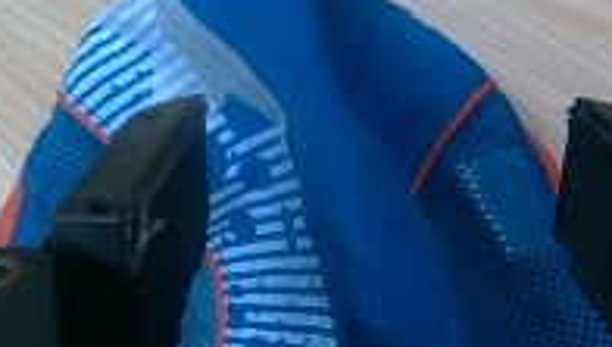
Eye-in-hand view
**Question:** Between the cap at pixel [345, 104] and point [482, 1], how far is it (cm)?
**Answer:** around 12.3 cm

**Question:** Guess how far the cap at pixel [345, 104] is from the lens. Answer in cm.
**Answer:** around 12.5 cm

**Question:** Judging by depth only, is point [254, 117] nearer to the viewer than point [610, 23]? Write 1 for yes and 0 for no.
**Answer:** 1

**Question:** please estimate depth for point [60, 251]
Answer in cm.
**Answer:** around 7.3 cm

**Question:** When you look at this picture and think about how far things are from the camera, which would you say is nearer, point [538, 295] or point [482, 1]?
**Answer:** point [538, 295]

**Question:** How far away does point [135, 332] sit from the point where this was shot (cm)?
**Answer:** around 7.6 cm

